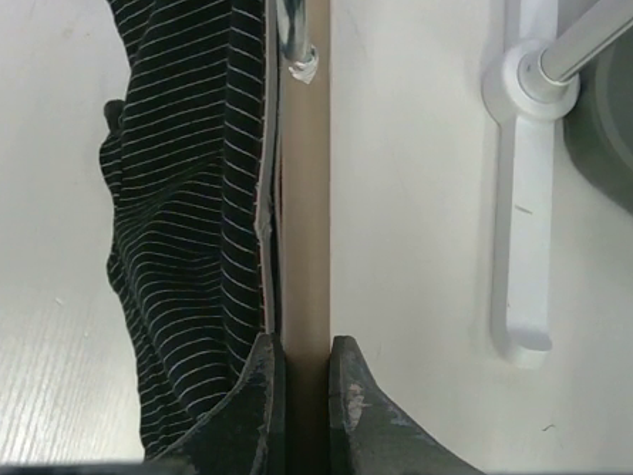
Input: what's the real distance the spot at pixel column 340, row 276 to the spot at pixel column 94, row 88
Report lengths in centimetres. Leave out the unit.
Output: 18.3
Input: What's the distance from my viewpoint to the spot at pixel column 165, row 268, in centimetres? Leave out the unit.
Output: 20.7
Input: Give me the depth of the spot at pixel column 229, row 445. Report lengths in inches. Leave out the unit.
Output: 3.3
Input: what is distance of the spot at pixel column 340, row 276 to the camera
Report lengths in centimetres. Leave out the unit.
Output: 37.5
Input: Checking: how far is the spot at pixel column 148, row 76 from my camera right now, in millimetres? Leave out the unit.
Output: 197
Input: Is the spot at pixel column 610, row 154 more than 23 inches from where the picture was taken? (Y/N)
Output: N
